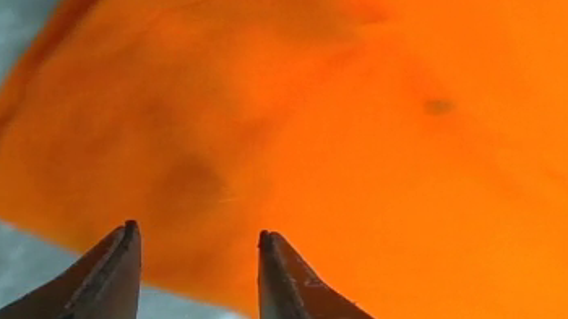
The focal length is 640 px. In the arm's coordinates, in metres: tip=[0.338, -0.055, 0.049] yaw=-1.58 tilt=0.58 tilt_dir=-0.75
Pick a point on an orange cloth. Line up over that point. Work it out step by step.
Orange cloth: pixel (408, 25)
Where the gripper would land: (148, 172)
Offset right in the picture ≈ 0.081 m
Offset up in the picture ≈ 0.037 m
Picture right, in the arm's axes = (cos(yaw), sin(yaw)) = (cos(-1.58), sin(-1.58)) = (-0.009, -1.000)
Picture up, in the arm's axes = (-sin(yaw), cos(yaw)) = (1.000, -0.009)
Move = offset right × picture right + offset up × picture up = 0.081 × (-0.009, -1.000) + 0.037 × (1.000, -0.009) = (0.036, -0.081) m
Goal = tip + move = (0.338, -0.055) + (0.036, -0.081) = (0.374, -0.136) m
Length of the move = √(0.036² + (-0.081)²) = 0.089 m
Lined up before moving (within 0.02 m)? 0.089 ≥ 0.02, so no
